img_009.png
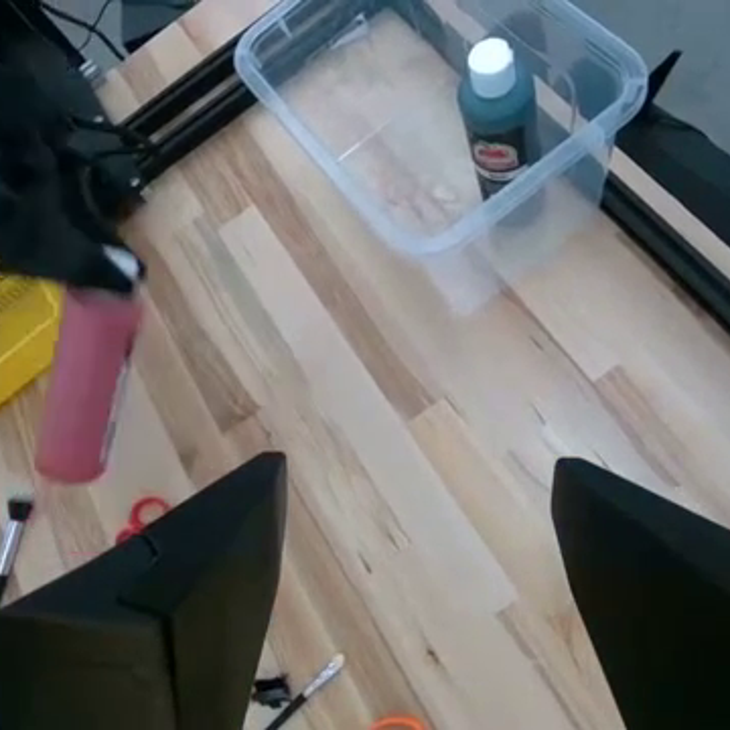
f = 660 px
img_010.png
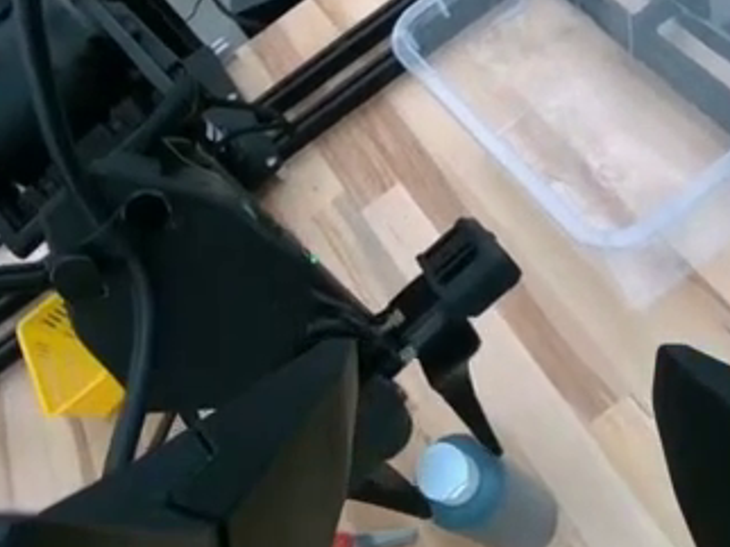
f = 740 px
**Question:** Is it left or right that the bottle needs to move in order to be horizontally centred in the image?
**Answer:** left

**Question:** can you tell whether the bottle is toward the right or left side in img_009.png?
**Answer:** left

